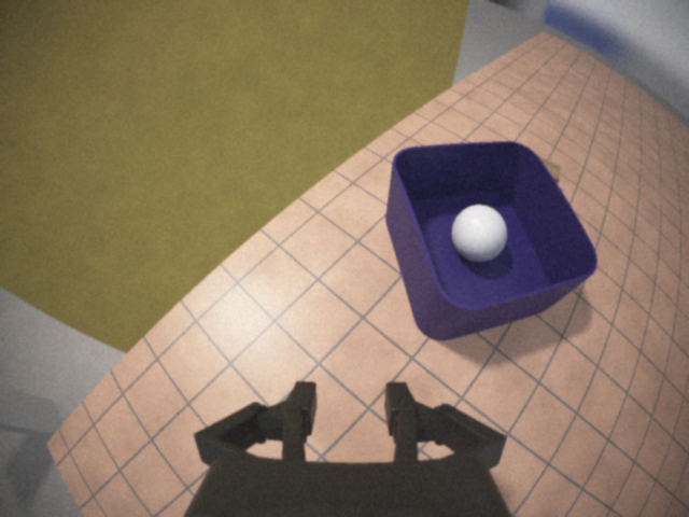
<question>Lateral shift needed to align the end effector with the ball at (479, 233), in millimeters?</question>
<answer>116 millimeters right, roughly.</answer>
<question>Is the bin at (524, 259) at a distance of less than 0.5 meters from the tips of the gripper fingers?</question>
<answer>yes</answer>
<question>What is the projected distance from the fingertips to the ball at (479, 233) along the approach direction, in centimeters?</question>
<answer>The ball at (479, 233) is 14.5 centimeters ahead.</answer>
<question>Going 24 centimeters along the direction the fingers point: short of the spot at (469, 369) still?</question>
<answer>no</answer>
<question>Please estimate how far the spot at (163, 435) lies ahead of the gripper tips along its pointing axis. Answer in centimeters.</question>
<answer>7.7 centimeters or so.</answer>
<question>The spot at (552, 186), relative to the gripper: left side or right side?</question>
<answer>Right, that's it.</answer>
